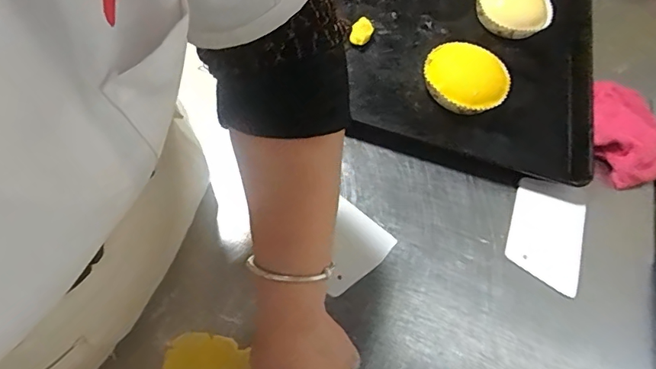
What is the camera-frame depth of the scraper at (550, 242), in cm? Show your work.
Edges: (562, 199), (544, 284)
Actual size across the view ≈ 9.8 cm
Apparent size = √((562 − 544)² + (284 − 199)²) = 87 px
Focal length ≈ 480 px
Distance = focal length × actual size ÷ apparent size = 480 × 9.8 ÷ 87 = 54.1 cm
